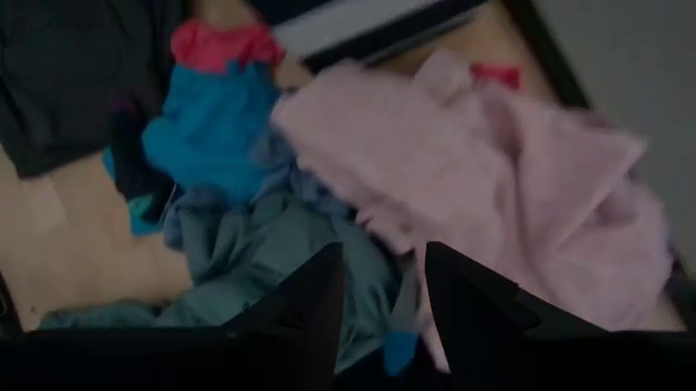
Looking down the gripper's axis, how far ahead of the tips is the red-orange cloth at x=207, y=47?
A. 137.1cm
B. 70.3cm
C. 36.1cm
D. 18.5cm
C
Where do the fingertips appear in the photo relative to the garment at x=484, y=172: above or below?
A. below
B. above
A
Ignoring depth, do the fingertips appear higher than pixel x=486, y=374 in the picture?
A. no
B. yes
B
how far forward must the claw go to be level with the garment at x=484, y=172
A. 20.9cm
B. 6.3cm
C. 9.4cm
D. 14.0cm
A
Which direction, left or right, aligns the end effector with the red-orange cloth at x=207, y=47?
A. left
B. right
A
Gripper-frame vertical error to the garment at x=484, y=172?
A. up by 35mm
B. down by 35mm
B
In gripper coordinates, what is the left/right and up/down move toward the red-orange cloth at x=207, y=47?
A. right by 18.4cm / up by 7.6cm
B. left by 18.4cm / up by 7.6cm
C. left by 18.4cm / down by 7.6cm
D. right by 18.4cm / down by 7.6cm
B
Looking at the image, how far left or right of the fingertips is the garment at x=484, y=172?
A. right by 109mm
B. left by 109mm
A
